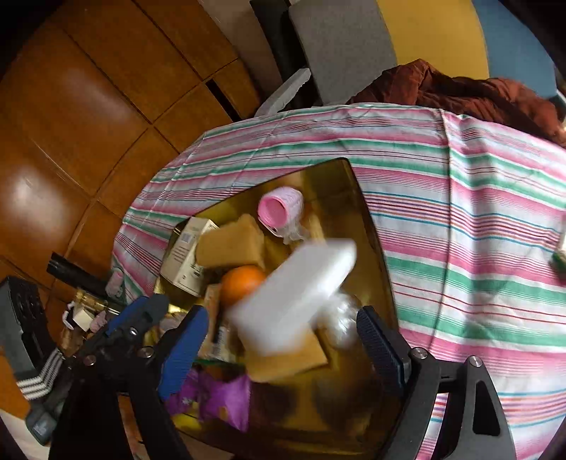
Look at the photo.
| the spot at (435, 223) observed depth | 184 millimetres. |
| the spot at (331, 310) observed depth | 158 millimetres. |
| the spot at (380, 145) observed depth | 270 millimetres. |
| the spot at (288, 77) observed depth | 829 millimetres. |
